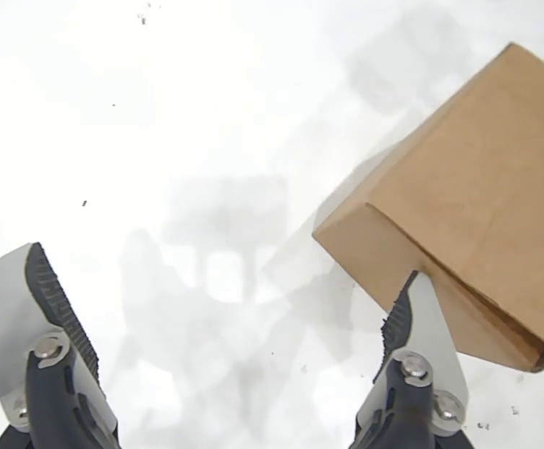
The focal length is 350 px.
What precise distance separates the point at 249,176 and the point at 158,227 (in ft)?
0.186

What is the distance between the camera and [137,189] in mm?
183

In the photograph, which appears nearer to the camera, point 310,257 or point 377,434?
point 377,434

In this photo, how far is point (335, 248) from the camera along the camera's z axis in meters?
0.176

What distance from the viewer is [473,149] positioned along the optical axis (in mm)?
121

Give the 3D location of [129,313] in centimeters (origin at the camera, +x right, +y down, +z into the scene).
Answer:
(-7.4, 4.6, 17.1)

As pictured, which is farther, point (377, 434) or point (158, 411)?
point (158, 411)

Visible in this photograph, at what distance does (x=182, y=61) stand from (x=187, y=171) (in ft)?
0.211

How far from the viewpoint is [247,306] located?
7.12 inches

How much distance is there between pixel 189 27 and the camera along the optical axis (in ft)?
0.664

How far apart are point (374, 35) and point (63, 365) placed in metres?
0.228

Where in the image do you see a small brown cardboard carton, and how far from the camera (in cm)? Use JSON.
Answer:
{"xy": [531, 197], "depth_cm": 11.5}

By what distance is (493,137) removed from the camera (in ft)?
0.402

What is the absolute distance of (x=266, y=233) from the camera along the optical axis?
18.9cm

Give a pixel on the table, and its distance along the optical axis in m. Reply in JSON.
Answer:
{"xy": [68, 86], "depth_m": 0.188}

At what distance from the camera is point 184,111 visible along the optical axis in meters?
0.194

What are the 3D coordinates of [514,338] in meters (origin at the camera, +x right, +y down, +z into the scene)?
(0.078, 0.037, 0.115)

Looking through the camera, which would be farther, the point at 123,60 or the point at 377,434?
the point at 123,60

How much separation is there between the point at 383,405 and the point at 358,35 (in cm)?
20.3
